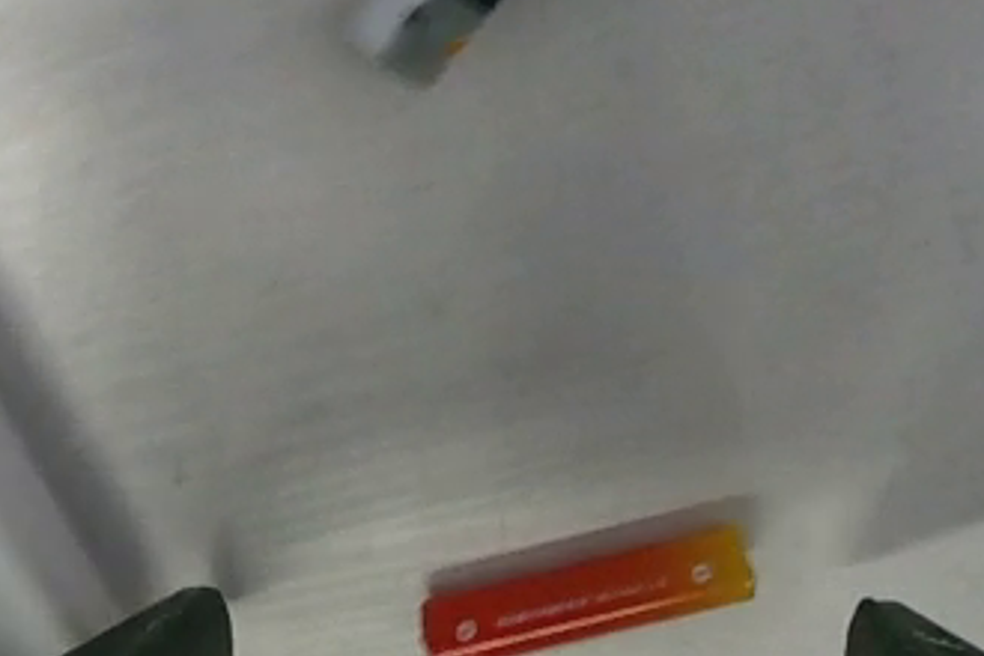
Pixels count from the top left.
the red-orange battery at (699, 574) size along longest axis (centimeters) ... 4.2
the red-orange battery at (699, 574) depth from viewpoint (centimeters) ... 14.6
